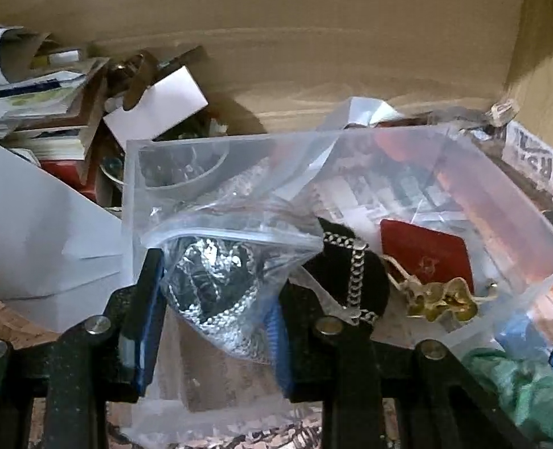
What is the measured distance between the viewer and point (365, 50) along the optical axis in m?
0.32

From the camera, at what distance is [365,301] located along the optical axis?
19.2 centimetres

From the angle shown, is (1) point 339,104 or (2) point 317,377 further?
(1) point 339,104

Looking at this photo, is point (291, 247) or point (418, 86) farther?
point (418, 86)

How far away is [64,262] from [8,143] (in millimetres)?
88

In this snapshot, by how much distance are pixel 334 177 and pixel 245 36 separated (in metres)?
0.15

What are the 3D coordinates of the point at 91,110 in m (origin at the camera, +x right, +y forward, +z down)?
(-0.127, 0.208, -0.078)

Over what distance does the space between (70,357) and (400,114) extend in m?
0.41

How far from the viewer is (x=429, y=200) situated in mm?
306

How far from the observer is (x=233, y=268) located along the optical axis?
102 millimetres

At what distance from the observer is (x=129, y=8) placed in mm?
224

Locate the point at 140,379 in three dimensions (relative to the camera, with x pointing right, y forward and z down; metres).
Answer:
(-0.029, 0.069, 0.036)

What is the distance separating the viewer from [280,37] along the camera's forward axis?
28.2 centimetres

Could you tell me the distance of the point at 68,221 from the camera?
20.1cm

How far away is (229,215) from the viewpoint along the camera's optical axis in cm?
10.9

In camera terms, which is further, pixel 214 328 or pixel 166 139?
pixel 166 139

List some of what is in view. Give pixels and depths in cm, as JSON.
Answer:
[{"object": "wooden shelf back wall", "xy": [271, 20], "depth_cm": 26.9}]

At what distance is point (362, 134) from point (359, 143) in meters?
0.01
